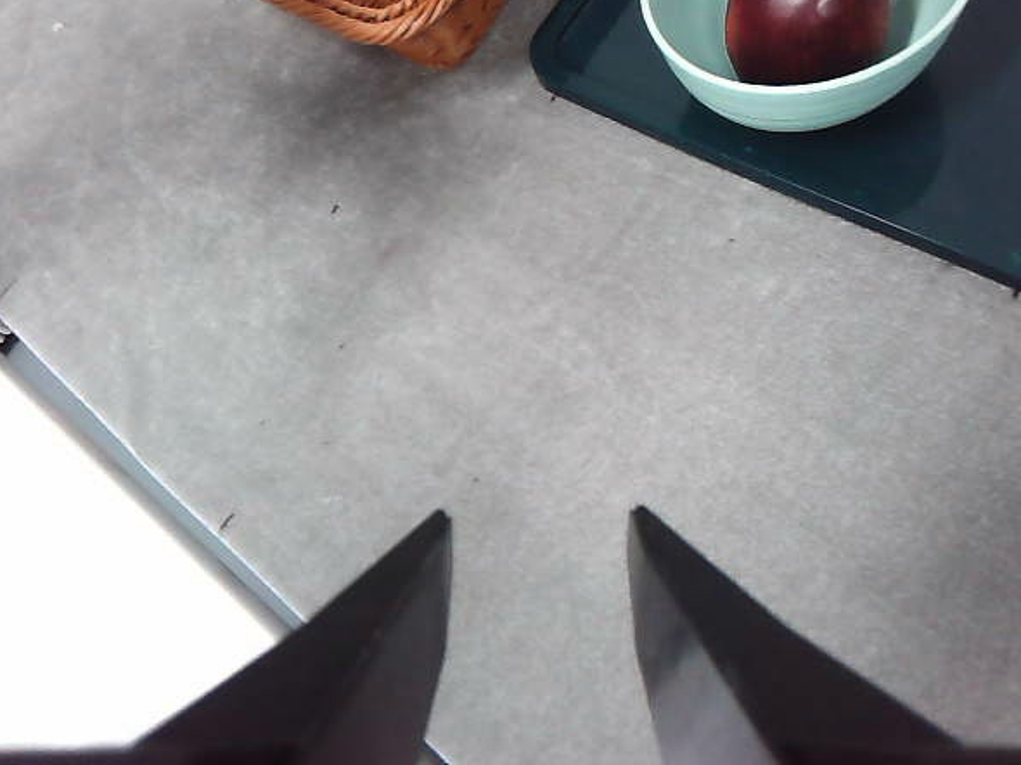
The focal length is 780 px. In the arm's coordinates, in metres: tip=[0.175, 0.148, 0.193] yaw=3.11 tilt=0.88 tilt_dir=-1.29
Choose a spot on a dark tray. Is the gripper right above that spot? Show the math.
Dark tray: at (959, 168)
Going straight down, the gripper lands at: (708, 642)
Gap right in the picture: about 0.111 m
Gap up in the picture: about 0.168 m
Picture right, in the arm's axes = (cos(yaw), sin(yaw)) = (cos(3.11), sin(3.11)) = (-1.000, 0.032)
Picture up, in the arm's axes = (-sin(yaw), cos(yaw)) = (-0.032, -1.000)
Move = gap right * picture right + gap up * picture up = 0.111 * (-1.000, 0.032) + 0.168 * (-0.032, -1.000) = (-0.116, -0.164) m
Target = tip + move = (0.175, 0.148) + (-0.116, -0.164) = (0.059, -0.016) m
Distance to move = sqrt((-0.116)^2 + (-0.164)^2) = 0.201 m
Lined up (within 0.02 m)? 0.201 >= 0.02, so no
